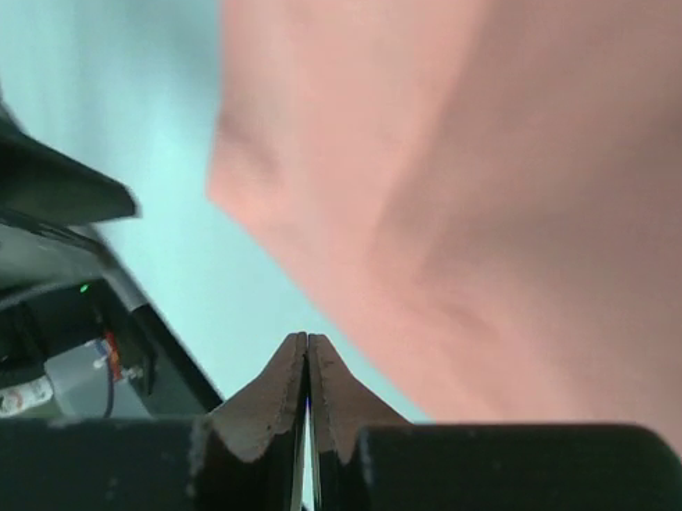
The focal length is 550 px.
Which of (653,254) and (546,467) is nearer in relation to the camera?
(546,467)

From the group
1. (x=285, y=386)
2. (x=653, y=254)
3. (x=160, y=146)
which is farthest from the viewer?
(x=160, y=146)

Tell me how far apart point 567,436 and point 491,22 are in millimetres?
152

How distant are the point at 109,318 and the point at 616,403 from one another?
0.443m

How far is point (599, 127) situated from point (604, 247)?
3.6cm

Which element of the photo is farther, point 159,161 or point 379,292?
point 159,161

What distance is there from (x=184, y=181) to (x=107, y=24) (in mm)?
119

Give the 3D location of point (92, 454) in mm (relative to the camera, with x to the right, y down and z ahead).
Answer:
(-18, 14, 37)

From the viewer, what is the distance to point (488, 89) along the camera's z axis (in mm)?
172

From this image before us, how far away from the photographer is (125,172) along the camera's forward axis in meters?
0.409

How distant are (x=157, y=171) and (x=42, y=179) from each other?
178mm

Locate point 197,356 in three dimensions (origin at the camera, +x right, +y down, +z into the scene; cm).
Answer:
(-11.5, 8.0, 43.3)

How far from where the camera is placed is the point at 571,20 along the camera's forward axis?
0.148 metres

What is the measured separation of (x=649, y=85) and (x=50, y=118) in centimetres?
50.8

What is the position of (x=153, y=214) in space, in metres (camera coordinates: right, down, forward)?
(-0.139, -0.032, 0.397)

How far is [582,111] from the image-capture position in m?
0.154

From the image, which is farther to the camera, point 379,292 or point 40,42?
point 40,42

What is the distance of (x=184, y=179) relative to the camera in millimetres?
348

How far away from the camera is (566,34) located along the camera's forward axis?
5.92 inches

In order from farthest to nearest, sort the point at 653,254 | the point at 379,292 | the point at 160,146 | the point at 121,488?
the point at 160,146
the point at 379,292
the point at 653,254
the point at 121,488

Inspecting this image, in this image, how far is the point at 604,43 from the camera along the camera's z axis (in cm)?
14.4

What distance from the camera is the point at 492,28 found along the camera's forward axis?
164 mm

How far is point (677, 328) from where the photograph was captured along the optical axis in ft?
0.517
